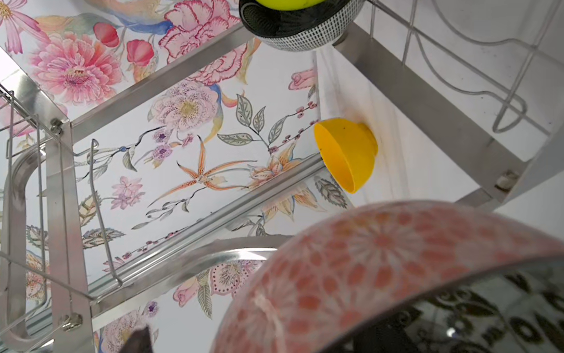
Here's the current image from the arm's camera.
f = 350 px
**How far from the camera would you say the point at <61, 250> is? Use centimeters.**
25.1 cm

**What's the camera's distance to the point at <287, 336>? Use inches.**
2.8 in

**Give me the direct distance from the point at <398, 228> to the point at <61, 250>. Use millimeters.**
262 mm

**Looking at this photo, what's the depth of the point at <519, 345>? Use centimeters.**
12.9 cm

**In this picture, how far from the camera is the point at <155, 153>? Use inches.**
24.9 in

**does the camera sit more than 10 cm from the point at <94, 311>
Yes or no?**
yes

